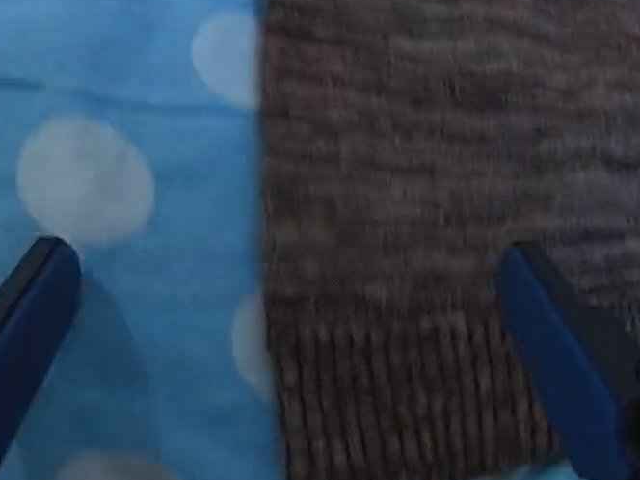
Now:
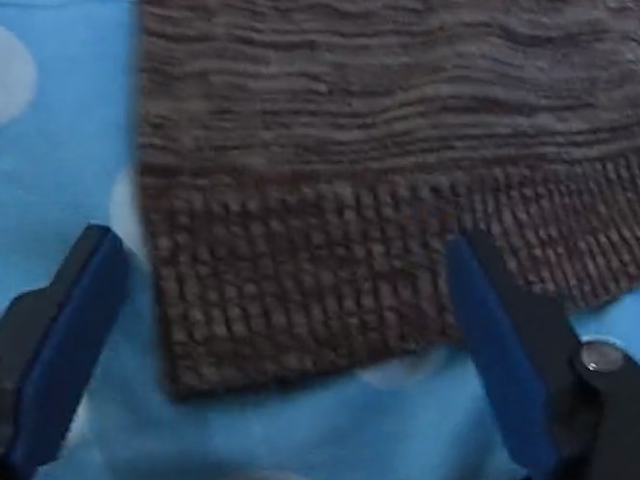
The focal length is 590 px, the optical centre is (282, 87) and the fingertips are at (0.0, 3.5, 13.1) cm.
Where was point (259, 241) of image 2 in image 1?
[379, 373]
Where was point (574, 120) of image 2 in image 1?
out of view
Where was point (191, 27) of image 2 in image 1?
[315, 146]
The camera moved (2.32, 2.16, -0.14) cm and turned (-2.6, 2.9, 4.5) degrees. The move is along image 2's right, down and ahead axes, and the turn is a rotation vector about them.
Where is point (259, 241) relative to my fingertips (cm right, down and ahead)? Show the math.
Match in image 1: (379, 373)
Lens distortion: too large to triangulate
Depth by eye ≈ 11.6 cm
Right of the camera = (x − centre x) × depth ÷ focal length = (259 − 282) × 11.6 ÷ 590 = -0.5 cm
Down from the camera = (y − centre y) × depth ÷ focal length = (241 − 87) × 11.6 ÷ 590 = 3.0 cm
Offset = (right, down, depth) − fingertips = (-0.5, 3.0, 11.6) − (0.0, 3.5, 13.1) = (-0.5, -0.5, -1.5) cm
Is that point where the fingertips would close? yes
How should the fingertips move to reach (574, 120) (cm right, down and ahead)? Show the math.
Match in image 1: out of view, so can't triangulate
Depth by eye ≈ 15.2 cm
Right of the camera ≈ 8.3 cm
Down from the camera ≈ 0.9 cm
Offset = (right, down, depth) − fingertips = (8.3, 0.9, 15.2) − (0.0, 3.5, 13.1) = (8.3, -2.6, 2.1) cm
Is that point where the fingertips would close? no
